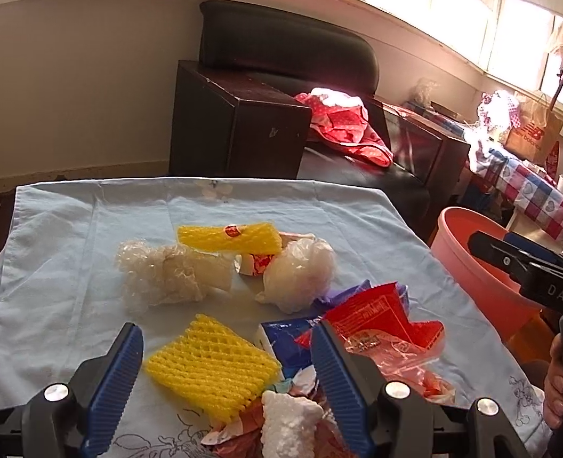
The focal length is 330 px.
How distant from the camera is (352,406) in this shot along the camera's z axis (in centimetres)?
7.7

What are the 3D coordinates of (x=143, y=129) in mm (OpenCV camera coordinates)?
(-557, -421, 1232)

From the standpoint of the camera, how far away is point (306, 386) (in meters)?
0.182

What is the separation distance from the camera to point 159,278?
24.0cm

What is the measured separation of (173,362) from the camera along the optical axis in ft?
0.632

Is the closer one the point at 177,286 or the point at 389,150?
the point at 177,286

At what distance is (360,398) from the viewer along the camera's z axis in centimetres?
7.6

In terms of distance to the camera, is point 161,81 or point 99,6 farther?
point 161,81

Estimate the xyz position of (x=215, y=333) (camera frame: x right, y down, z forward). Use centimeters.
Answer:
(-4.3, 7.1, 21.0)

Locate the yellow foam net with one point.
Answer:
[214, 373]

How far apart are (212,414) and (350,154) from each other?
998 millimetres

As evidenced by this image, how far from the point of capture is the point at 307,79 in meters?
1.207

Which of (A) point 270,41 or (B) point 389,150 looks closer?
(A) point 270,41

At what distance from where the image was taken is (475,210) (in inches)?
80.27

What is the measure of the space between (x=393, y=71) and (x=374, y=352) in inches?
74.23

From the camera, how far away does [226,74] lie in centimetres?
94.9

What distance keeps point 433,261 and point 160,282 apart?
0.332m

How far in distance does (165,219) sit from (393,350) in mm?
270
